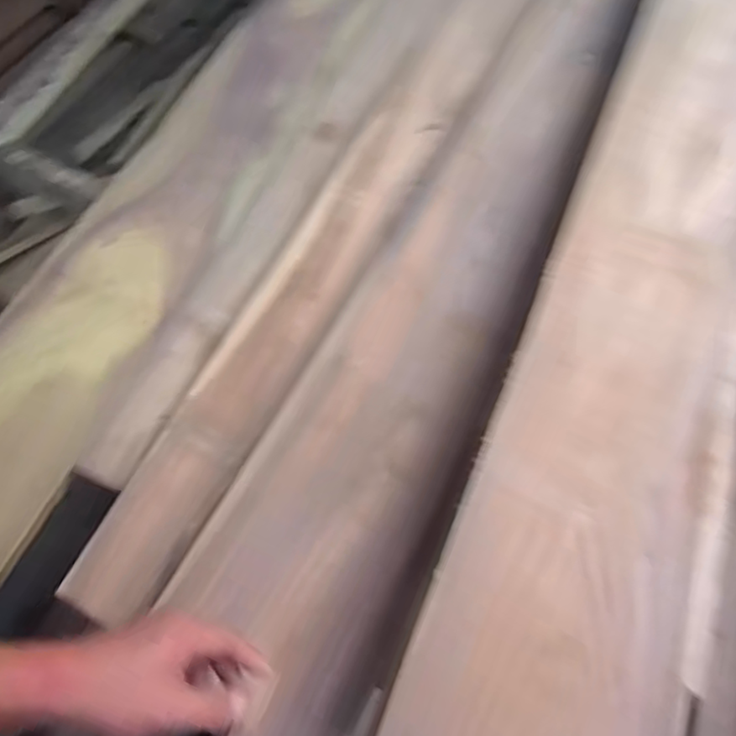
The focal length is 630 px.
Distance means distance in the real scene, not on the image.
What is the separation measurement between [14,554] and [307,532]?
0.357 m

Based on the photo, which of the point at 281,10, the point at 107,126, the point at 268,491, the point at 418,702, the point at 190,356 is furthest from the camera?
the point at 107,126

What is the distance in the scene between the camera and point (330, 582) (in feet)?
2.327

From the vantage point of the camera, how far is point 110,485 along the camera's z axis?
758mm

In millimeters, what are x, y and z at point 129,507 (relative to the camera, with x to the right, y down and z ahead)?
(-289, 168, 740)

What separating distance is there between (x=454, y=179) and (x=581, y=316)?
0.367m

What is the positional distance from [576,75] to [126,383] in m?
0.923

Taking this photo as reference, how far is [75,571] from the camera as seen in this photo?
69.9 cm

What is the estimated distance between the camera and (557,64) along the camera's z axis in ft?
3.792

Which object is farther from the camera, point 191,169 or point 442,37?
point 442,37

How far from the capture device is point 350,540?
0.728 meters

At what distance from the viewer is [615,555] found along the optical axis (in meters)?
0.659

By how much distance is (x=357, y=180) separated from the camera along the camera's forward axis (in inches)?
39.24

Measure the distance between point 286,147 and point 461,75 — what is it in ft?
1.179

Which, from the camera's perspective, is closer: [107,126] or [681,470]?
[681,470]

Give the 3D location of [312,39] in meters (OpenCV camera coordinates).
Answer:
(-0.108, -0.632, 1.185)

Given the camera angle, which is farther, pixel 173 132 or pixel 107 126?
pixel 107 126

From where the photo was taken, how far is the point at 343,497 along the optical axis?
0.750m

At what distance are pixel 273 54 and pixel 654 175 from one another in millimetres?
700

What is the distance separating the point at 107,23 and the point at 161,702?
4.163 feet

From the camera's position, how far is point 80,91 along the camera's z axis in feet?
5.145

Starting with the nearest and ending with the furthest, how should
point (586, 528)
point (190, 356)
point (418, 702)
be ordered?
point (418, 702), point (586, 528), point (190, 356)

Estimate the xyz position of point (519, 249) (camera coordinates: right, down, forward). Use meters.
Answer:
(0.220, -0.177, 0.961)
